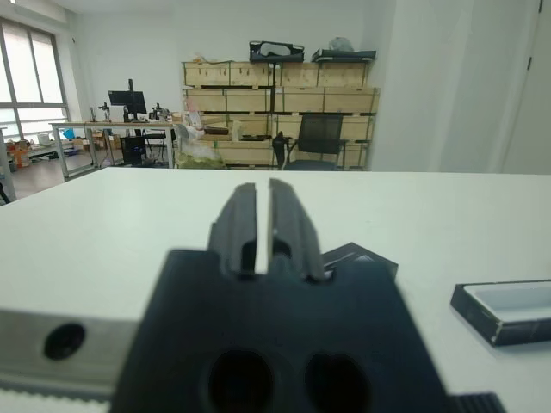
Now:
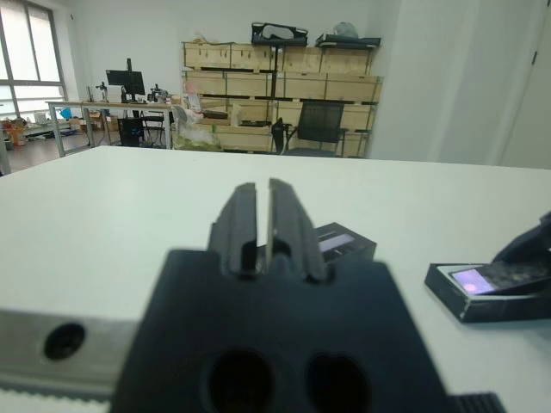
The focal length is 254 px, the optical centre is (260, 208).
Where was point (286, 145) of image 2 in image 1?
[287, 158]
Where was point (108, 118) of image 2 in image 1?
[111, 137]
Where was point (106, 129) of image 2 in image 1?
[108, 148]
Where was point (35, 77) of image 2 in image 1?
[39, 100]
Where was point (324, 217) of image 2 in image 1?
[337, 235]
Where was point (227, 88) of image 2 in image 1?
[227, 104]
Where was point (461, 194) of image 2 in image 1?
[472, 204]
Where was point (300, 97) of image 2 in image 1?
[299, 111]
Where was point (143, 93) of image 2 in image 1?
[145, 112]
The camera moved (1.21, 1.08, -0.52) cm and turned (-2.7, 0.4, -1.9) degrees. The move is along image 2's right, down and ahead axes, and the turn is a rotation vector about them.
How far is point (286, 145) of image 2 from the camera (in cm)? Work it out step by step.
In image 1: (287, 158)
Lens distortion: small
Without the rotation = (287, 158) rotated by (2.7, -0.4, 1.9) degrees = (287, 146)
Disparity in x = 287 - 286 = 1 px, too small to triangulate
Estimated depth ~ 247.3 cm
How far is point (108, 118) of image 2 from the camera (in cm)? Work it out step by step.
In image 1: (111, 137)
Lens distortion: small
Without the rotation = (111, 137) rotated by (2.7, -0.4, 1.9) degrees = (109, 119)
Disparity in x = 109 - 108 = 1 px, too small to triangulate
Estimated depth ~ 371.9 cm
